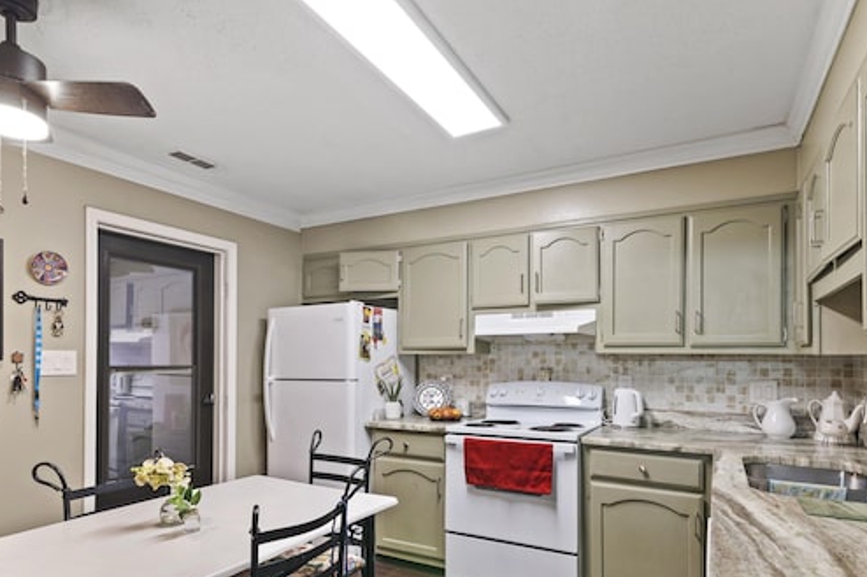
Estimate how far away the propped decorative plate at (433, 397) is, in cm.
366.6
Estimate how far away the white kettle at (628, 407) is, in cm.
297.9
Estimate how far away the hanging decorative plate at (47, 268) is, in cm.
246.9
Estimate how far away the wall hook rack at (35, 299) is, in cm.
242.0
